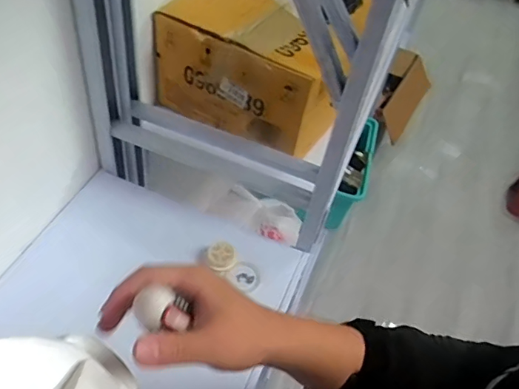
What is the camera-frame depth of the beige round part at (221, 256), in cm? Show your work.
Edge pixels: (205, 256), (236, 256)
True size across the view ≈ 5.0 cm
Size in pixels = 236 − 205 = 31 px
Focal length ≈ 480 px
Depth = focal length × true size ÷ size in pixels = 480 × 5.0 ÷ 31 = 77.4 cm
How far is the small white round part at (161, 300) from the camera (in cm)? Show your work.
Edge pixels: (138, 322), (185, 298)
True size across the view ≈ 3.9 cm
Size in pixels = √((185 − 138)² + (322 − 298)²) = 53 px
Depth = focal length × true size ÷ size in pixels = 480 × 3.9 ÷ 53 = 35.3 cm
